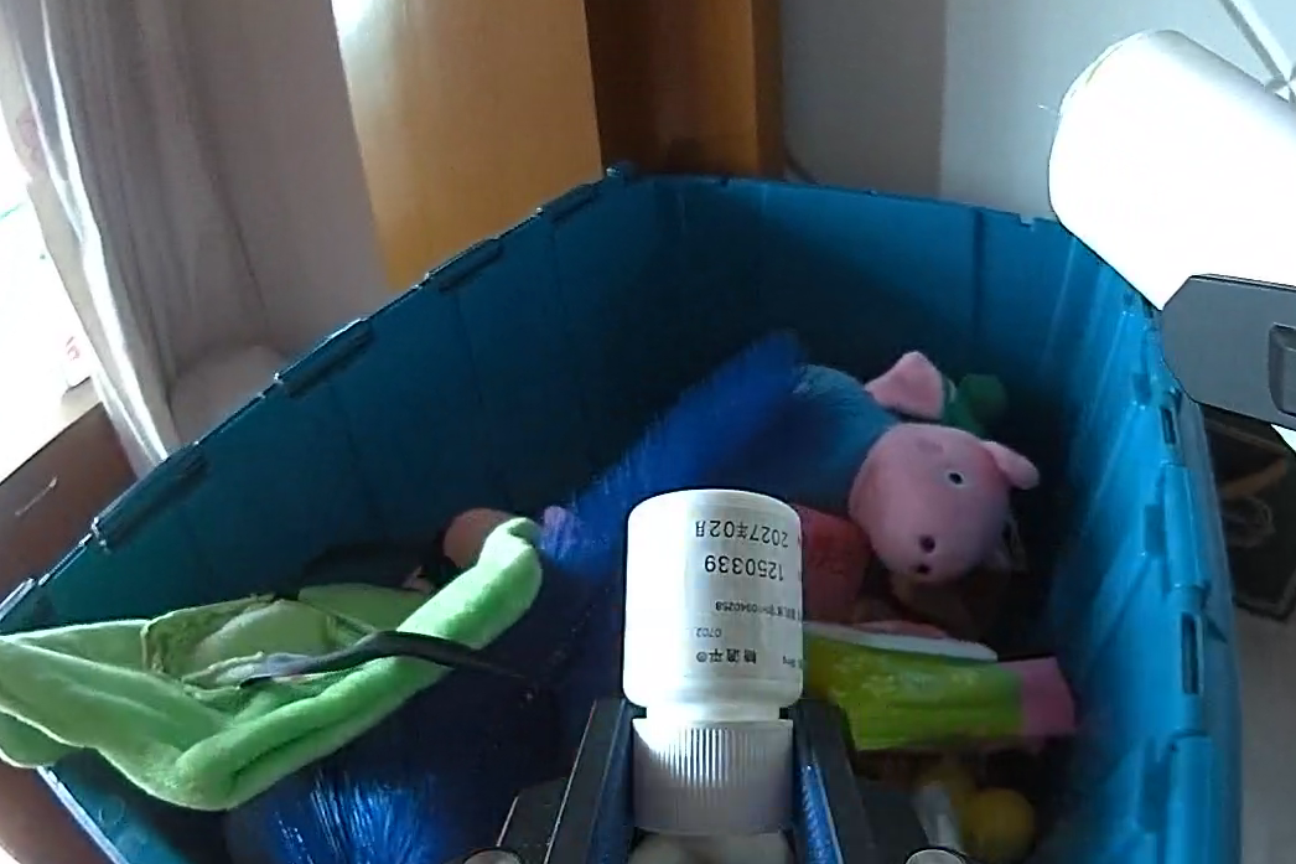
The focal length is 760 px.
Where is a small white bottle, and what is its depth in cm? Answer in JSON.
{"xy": [711, 557], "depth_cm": 11.0}
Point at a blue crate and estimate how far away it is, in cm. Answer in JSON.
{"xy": [532, 356], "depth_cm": 46.9}
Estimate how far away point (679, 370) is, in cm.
63.7
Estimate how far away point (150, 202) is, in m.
0.863
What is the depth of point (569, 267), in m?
0.488
